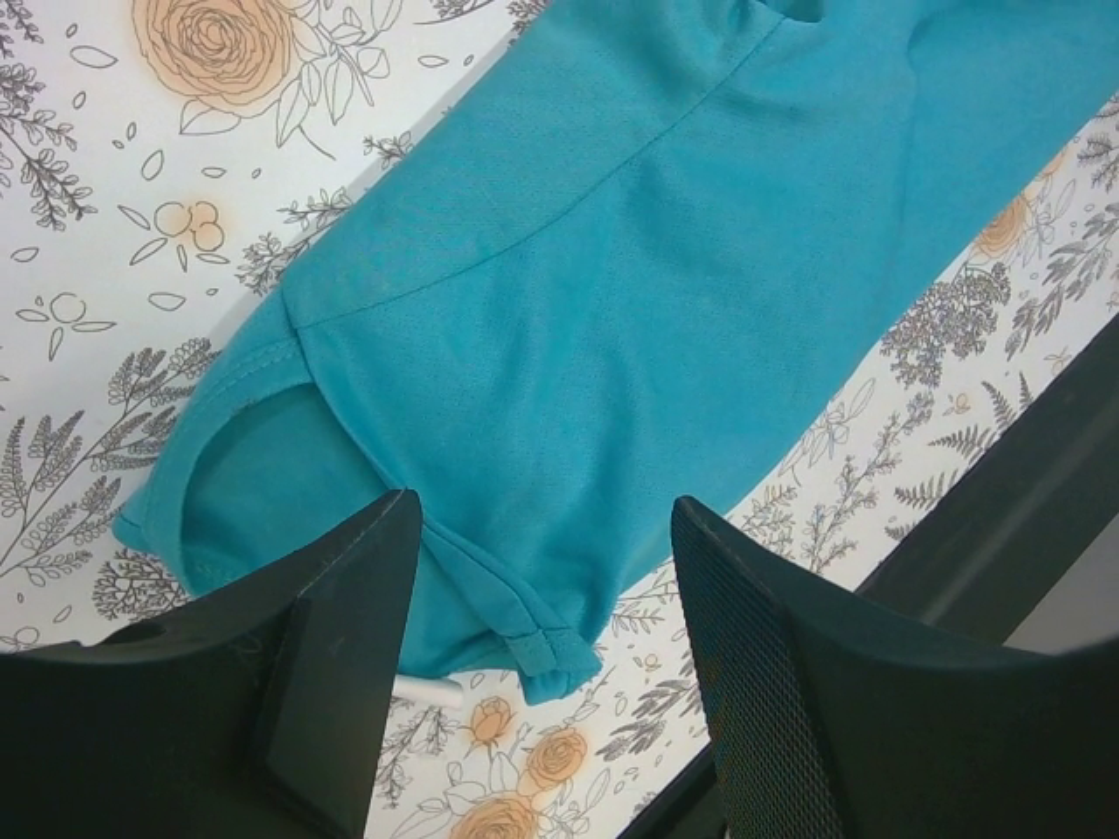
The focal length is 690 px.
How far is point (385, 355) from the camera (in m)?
0.200
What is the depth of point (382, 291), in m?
0.196
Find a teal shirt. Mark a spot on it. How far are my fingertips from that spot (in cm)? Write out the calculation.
Where the fingertips would meet: pixel (539, 508), depth ~ 14.9 cm
Teal shirt: pixel (595, 278), depth ~ 22.0 cm
Forward = object depth - fingertip depth = 22.0 - 14.9 = 7.1 cm
Right of the fingertips ~ 1.7 cm
Down from the fingertips ~ -6.5 cm
Distance = sqrt(forward**2 + right**2 + down**2) = sqrt(7.1**2 + 1.7**2 + (-6.5)**2) = 9.8 cm
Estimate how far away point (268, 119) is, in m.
0.192
